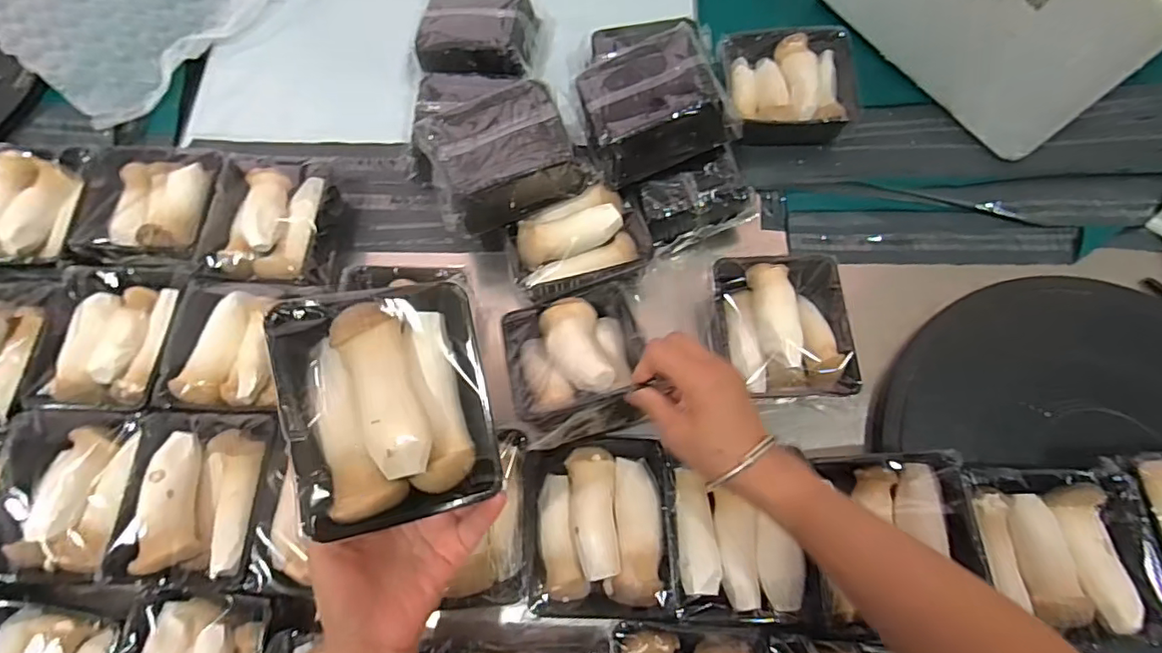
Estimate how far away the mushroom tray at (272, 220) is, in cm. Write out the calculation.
Edge pixels: (201, 232), (343, 232)
True size ≈ 14.8 cm
Apparent size = 343 - 201 = 142 px
Focal length ≈ 570 px
Depth = focal length · true size / apparent size = 570 · 14.8 / 142 = 59.4 cm
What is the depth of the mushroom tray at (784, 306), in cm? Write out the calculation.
Edge pixels: (709, 326), (850, 325)
True size ≈ 13.3 cm
Apparent size = √((850 - 709)² + (326 - 325)²) = 141 px
Depth = focal length · true size / apparent size = 570 · 13.3 / 141 = 53.8 cm
